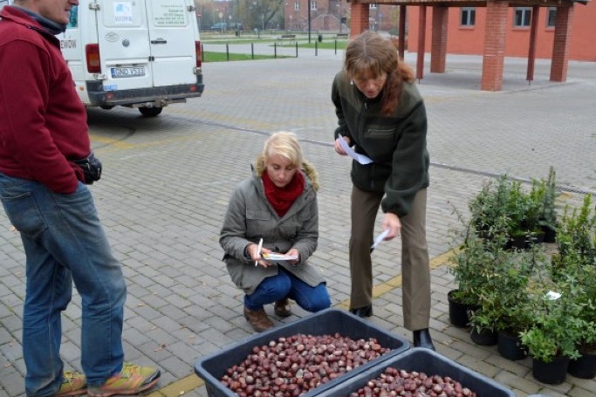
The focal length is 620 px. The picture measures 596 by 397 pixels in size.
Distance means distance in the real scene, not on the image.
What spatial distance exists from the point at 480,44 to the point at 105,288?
105 ft

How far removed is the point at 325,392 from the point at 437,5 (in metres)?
19.7

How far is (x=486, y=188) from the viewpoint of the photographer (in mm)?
5359

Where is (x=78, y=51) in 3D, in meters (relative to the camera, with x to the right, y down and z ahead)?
(-3.63, -2.43, 10.34)

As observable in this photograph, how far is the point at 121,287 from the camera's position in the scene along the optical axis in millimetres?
3107

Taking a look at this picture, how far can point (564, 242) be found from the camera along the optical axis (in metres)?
4.35

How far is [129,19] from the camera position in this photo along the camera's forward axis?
1063 centimetres

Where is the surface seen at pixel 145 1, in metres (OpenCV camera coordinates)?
(-2.64, -3.41, 10.83)

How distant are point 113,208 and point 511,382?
478 cm

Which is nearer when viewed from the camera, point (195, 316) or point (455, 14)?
point (195, 316)

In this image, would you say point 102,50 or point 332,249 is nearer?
point 332,249

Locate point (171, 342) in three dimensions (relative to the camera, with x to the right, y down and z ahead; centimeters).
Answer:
(-80, 91, 389)

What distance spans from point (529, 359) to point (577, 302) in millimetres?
456

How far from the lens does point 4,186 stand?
109 inches

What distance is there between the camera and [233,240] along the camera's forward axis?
3740 mm

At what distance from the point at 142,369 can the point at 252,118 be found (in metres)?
10.0

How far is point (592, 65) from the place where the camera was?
27.2m

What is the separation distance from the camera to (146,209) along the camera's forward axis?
674cm

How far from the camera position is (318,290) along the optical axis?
385 cm

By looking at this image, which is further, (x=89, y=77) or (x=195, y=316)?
(x=89, y=77)

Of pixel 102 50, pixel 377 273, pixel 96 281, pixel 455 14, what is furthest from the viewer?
pixel 455 14

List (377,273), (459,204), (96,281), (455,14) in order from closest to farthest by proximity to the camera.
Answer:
(96,281)
(377,273)
(459,204)
(455,14)

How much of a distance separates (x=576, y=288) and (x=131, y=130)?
989 centimetres
